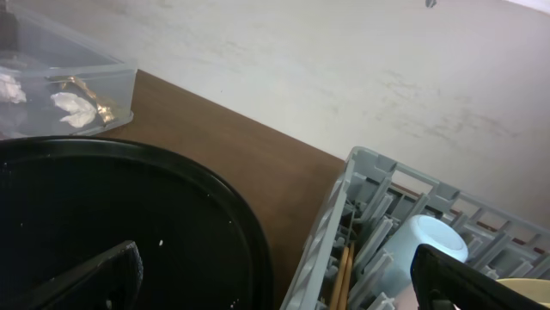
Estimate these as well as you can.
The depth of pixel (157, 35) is 26 in.
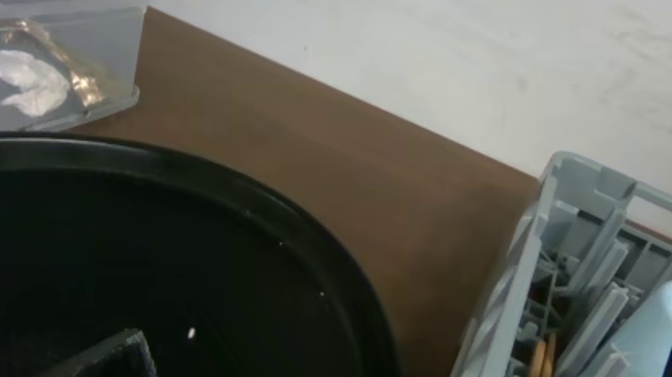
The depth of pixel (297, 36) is 26 in.
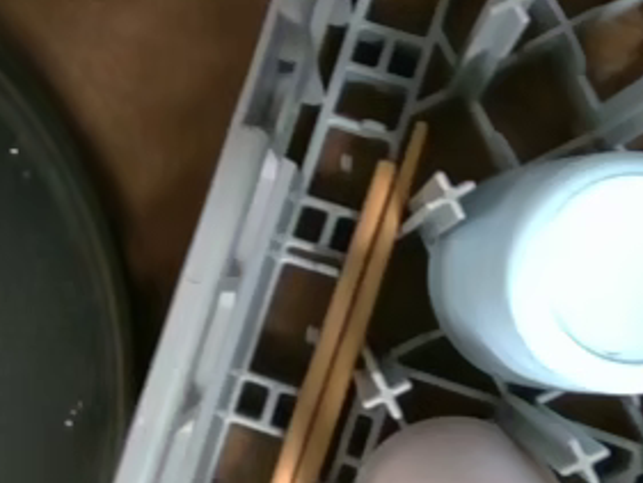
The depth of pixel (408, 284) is 11 in.
